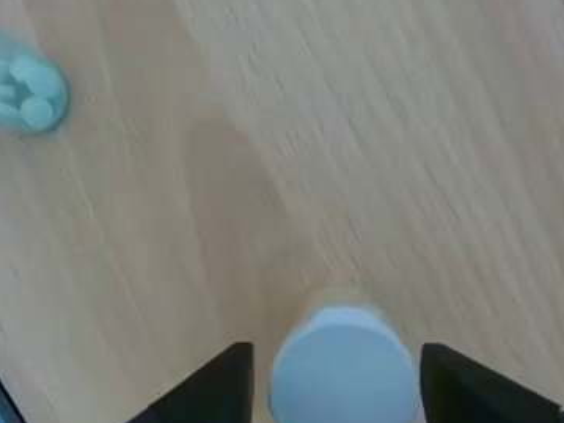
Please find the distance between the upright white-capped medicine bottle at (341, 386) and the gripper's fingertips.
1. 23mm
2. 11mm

1

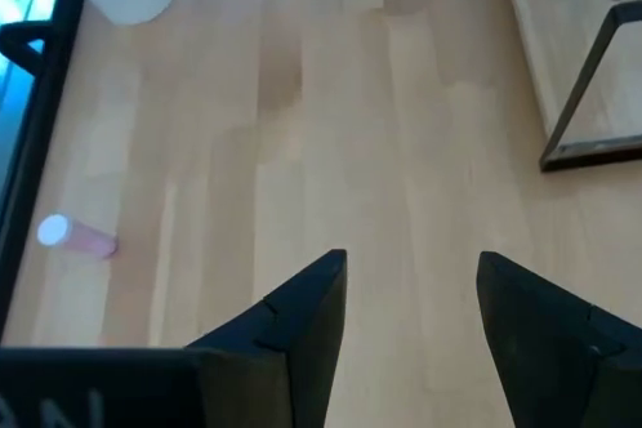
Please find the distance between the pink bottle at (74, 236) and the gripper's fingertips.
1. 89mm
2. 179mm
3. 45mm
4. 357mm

4

